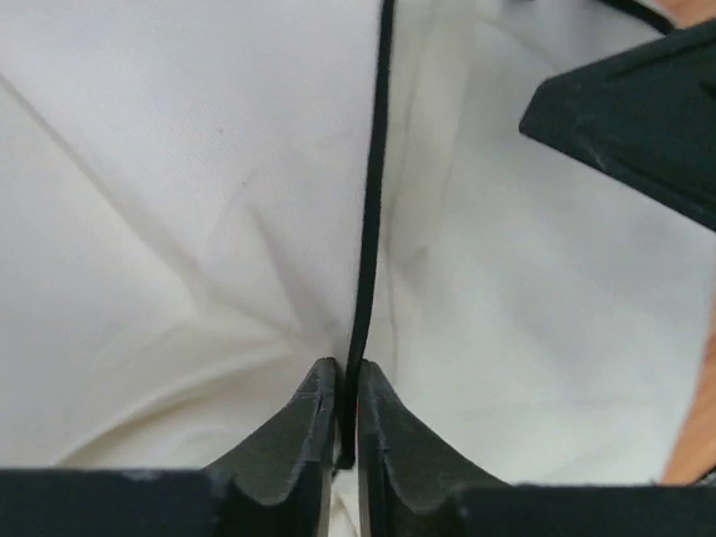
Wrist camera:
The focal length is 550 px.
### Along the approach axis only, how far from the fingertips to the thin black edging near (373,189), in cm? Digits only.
9.3

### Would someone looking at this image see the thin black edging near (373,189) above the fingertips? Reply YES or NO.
YES

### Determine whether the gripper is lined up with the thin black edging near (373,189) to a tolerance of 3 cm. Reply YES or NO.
YES

